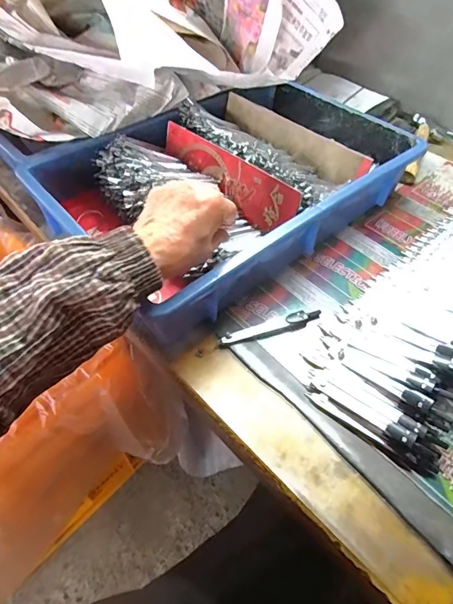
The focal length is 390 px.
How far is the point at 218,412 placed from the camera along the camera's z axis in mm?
351

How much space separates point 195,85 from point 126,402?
0.476 meters

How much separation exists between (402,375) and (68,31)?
1.792 feet

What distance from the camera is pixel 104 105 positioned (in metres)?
0.485

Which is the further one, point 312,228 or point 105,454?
point 105,454

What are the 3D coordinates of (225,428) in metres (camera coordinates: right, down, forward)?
(-0.001, 0.113, 0.346)

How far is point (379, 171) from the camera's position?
0.455 meters

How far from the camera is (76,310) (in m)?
0.279

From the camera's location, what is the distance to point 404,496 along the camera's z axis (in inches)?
11.93

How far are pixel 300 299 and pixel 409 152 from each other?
24.0 centimetres

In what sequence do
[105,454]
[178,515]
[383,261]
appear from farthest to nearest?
[178,515] > [105,454] > [383,261]

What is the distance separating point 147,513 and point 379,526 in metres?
0.717

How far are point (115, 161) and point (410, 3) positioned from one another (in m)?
0.535

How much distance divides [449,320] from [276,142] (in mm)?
325

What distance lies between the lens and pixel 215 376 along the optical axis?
1.224 feet

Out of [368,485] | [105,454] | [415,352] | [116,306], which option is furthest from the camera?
[105,454]

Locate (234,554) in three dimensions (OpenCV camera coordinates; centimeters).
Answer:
(0.8, 25.1, 38.6)

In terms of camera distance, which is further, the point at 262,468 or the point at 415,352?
the point at 415,352

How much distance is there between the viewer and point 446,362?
1.102 feet

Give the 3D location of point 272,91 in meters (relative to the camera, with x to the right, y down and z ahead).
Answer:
(0.074, -0.338, 0.624)

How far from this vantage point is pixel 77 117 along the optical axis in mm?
485

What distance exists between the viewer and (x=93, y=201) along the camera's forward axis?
1.717 feet

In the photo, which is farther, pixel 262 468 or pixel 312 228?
pixel 312 228
